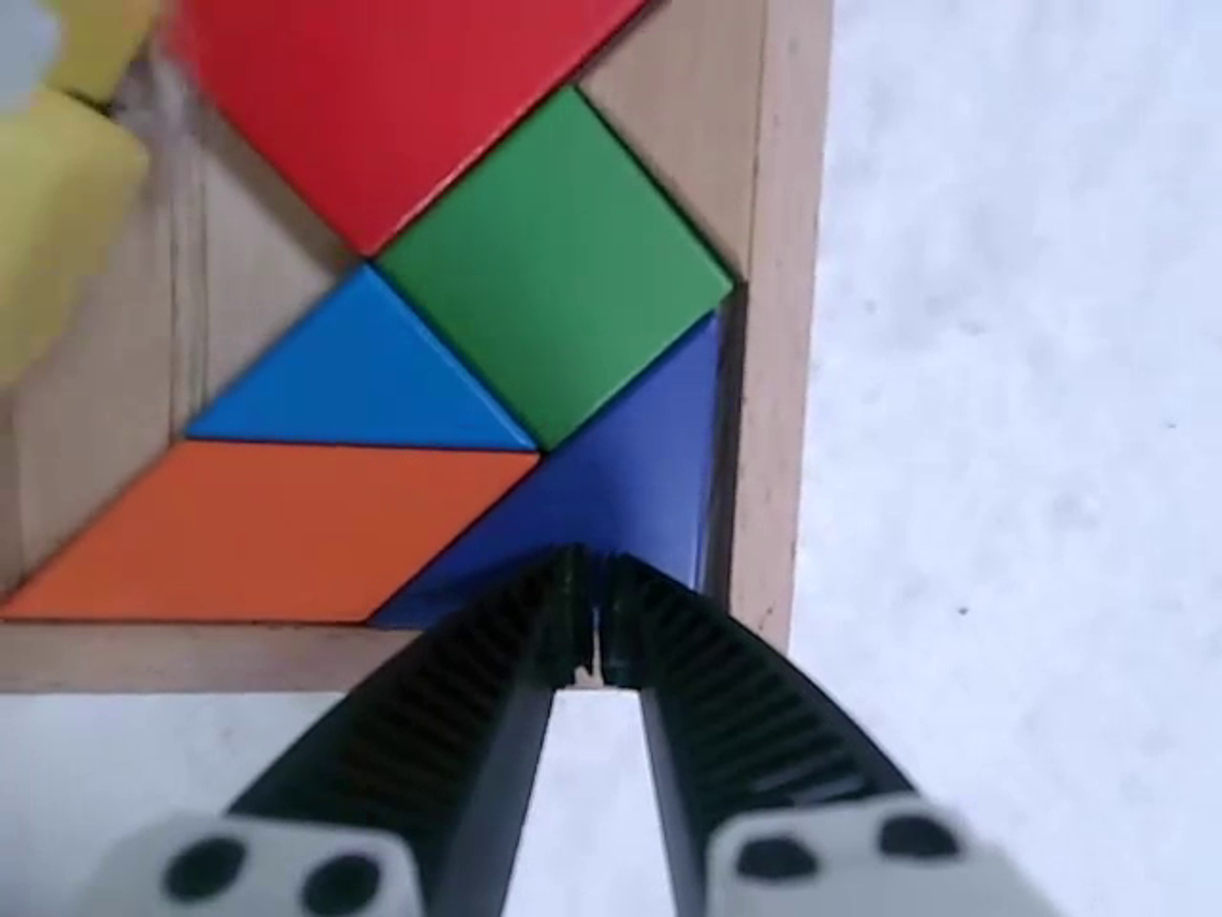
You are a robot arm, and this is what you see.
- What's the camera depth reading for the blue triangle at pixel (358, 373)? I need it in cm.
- around 11.5 centimetres
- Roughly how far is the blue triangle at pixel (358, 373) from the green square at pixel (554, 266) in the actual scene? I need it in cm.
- around 3.0 centimetres
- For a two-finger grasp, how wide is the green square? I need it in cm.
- around 3.4 centimetres
